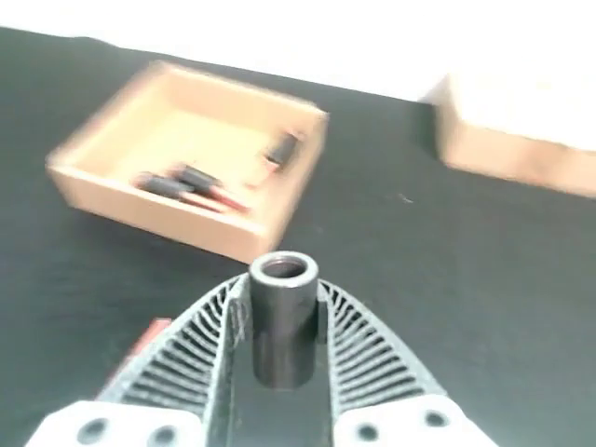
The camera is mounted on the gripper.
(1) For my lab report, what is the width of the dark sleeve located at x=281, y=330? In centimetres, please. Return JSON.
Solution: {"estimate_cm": 1.9}
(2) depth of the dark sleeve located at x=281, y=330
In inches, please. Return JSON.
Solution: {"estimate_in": 4.7}
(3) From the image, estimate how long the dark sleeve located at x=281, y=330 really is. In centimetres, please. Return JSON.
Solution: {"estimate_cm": 4.1}
